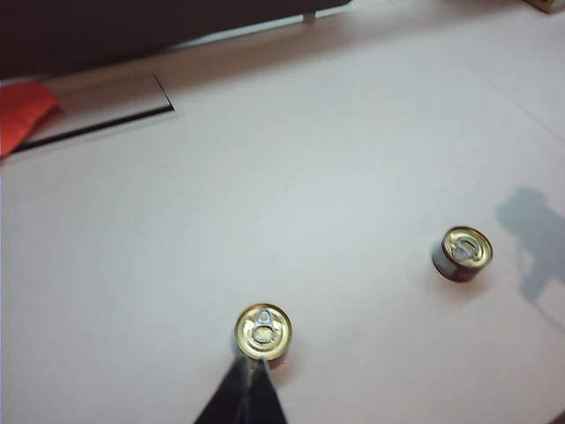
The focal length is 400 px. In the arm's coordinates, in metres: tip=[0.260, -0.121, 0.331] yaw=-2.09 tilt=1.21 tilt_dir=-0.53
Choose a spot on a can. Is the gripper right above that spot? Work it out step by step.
Can: at (463, 252)
Spot straight below the gripper: below the picture
Gap right in the picture ≈ 0.210 m
Gap up in the picture ≈ 0.227 m
Picture right, in the arm's axes = (cos(yaw), sin(yaw)) = (cos(-2.09), sin(-2.09)) = (-0.496, -0.868)
Picture up, in the arm's axes = (-sin(yaw), cos(yaw)) = (0.868, -0.496)
Move = gap right · picture right + gap up · picture up = 0.210 · (-0.496, -0.868) + 0.227 · (0.868, -0.496) = (0.093, -0.295) m
New position = tip + move = (0.260, -0.121) + (0.093, -0.295) = (0.353, -0.416) m
Distance to move = √(0.093² + (-0.295)²) = 0.309 m
Lined up (within 0.02 m)? 0.309 ≥ 0.02, so no
